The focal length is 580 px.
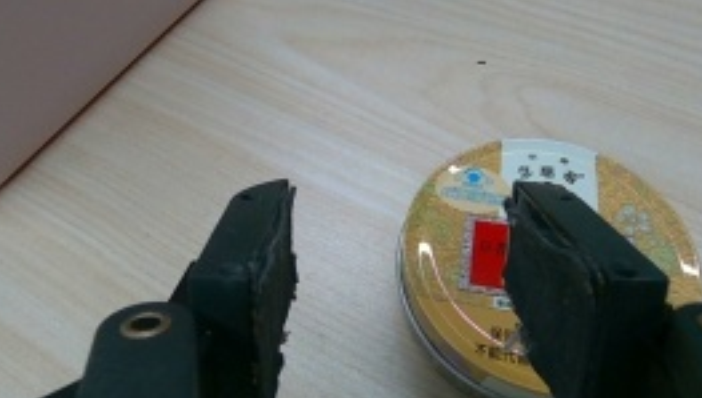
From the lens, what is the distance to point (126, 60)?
0.689 ft

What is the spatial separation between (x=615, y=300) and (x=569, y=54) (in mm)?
163

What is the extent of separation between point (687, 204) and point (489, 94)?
0.070 m

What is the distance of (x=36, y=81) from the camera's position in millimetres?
177

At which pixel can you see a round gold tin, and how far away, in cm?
(455,271), 13.6 cm

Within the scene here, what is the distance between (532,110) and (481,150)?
5.1 centimetres

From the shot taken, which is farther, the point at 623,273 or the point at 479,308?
the point at 479,308

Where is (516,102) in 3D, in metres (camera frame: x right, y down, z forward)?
(0.057, -0.033, 0.198)

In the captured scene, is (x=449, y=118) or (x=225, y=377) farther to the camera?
(x=449, y=118)

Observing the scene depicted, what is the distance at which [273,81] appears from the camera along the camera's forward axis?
20.8 cm

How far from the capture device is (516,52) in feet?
0.696

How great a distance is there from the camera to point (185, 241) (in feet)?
0.557

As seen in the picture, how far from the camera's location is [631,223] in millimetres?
140

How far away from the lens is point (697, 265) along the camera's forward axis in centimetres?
12.6

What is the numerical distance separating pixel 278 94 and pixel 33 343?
108 mm

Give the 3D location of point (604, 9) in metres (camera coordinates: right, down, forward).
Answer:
(0.099, -0.074, 0.224)

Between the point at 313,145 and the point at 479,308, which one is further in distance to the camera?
the point at 313,145

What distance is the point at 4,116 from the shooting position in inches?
6.81
